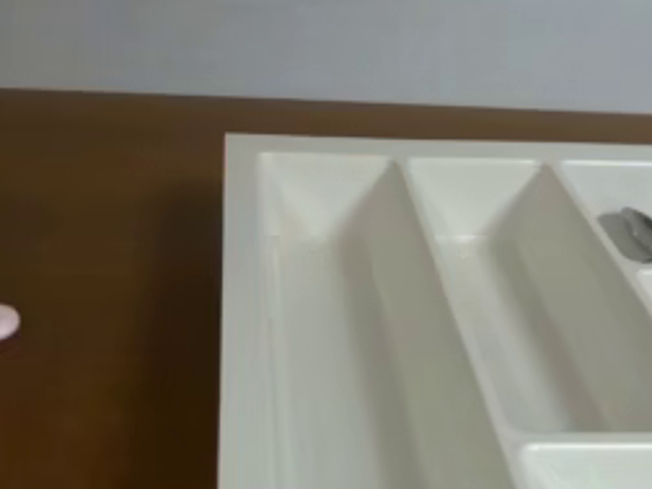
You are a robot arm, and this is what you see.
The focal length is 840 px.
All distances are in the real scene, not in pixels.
- d(the spot at (166, 366), the spot at (208, 353)): 2.0 centimeters.
- the spot at (109, 84) vs the spot at (311, 169) farther: The spot at (109, 84).
- depth to the spot at (208, 353): 37.4 centimeters.
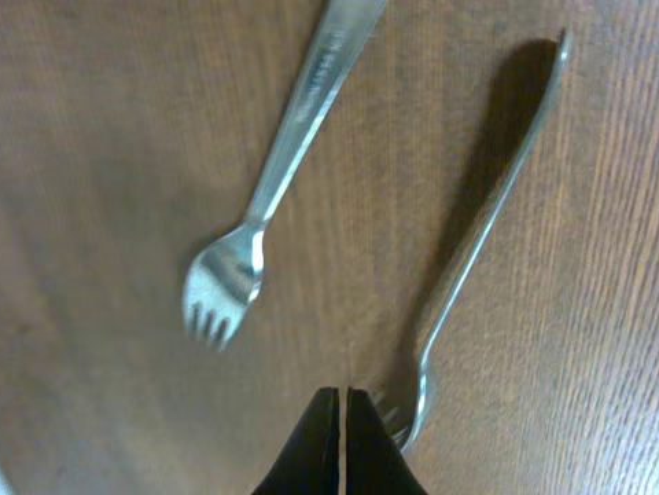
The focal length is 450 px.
- d(the spot at (577, 52), the spot at (606, 367)): 11.4 centimeters.
- the spot at (464, 322) vs the spot at (633, 198) farther: The spot at (464, 322).
- depth to the spot at (570, 70): 12.9 centimeters.
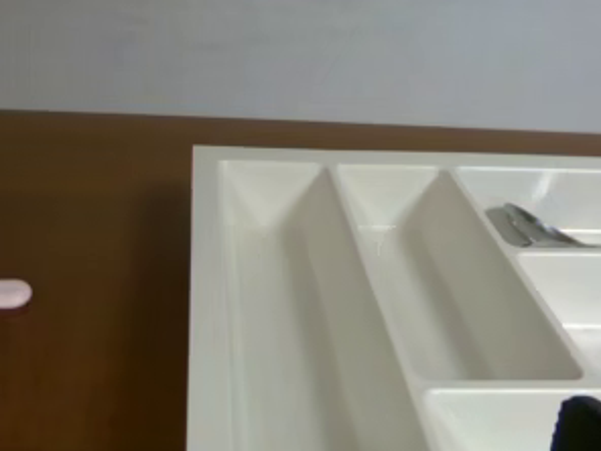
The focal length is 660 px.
- d(the spot at (457, 232), the spot at (567, 90)): 30.0 centimeters.
- the spot at (526, 59) vs the spot at (214, 431) farther: The spot at (526, 59).
- depth to the spot at (567, 90): 64.8 centimeters.
